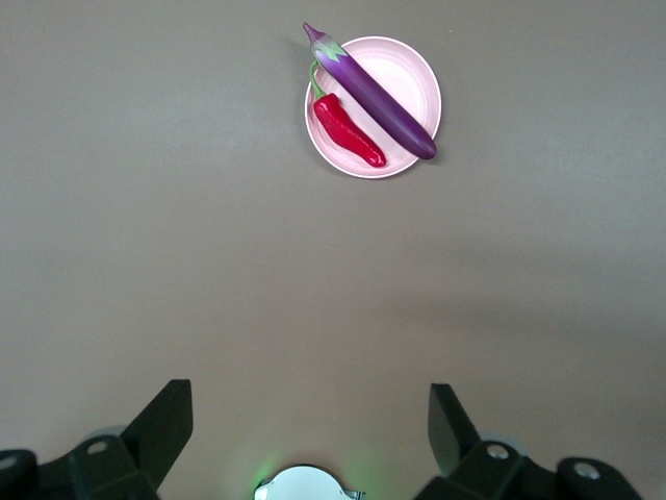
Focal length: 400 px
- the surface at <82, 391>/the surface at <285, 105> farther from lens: The surface at <82, 391>.
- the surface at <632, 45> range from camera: 0.574 m.
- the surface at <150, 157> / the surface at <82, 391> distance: 0.436 m.
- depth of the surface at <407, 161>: 0.602 m.
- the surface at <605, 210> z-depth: 0.615 m.
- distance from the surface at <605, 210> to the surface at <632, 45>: 0.236 m.
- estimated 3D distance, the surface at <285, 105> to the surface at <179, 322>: 0.398 m.
